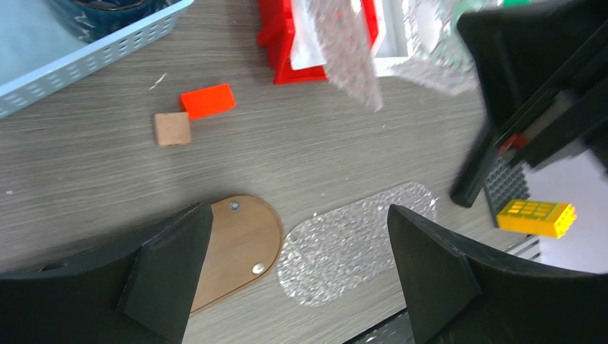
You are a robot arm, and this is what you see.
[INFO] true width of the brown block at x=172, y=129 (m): 0.032
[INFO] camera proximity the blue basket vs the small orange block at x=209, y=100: blue basket
